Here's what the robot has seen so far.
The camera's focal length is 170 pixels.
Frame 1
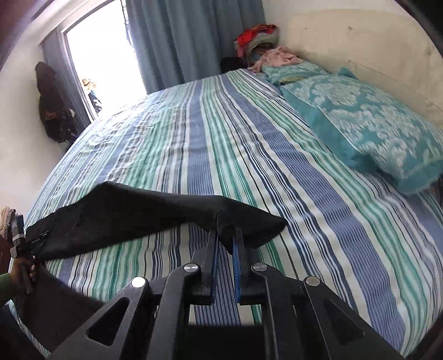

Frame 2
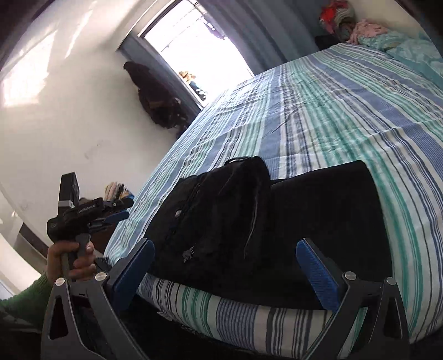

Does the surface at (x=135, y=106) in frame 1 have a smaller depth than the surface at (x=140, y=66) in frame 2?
yes
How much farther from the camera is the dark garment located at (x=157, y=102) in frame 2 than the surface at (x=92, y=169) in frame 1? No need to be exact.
1651 millimeters
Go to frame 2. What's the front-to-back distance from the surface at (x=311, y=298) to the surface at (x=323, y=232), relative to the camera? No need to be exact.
38 millimeters
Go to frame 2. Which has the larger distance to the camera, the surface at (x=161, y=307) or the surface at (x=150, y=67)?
the surface at (x=150, y=67)
